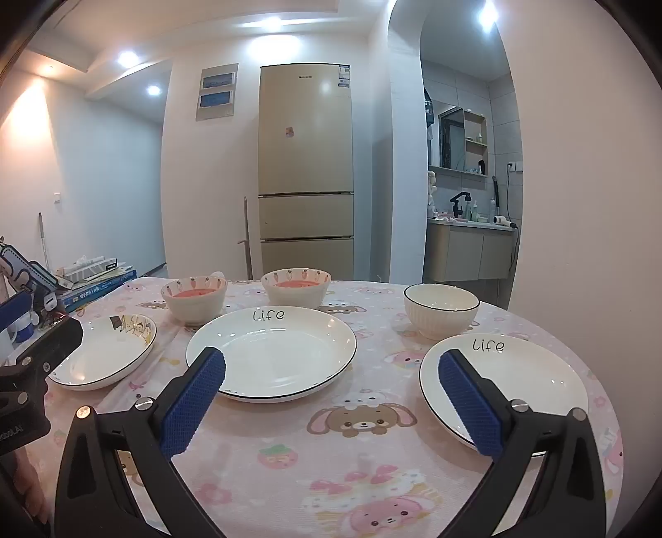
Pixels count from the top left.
- Which one is closer to the lens, the point at column 245, row 362 or the point at column 115, row 310, in this image?
- The point at column 245, row 362.
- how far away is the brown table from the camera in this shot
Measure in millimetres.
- I can't find the brown table in this picture.
- Find the beige refrigerator. Give the pixel, then the depth in millimetres.
- column 305, row 165, 1252 millimeters
- how far away is the point at column 308, row 354 from the camera in this shot
Measure in millimetres.
- 301 millimeters.
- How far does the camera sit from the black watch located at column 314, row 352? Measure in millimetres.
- I'd need a view that shows the black watch, and this one doesn't.
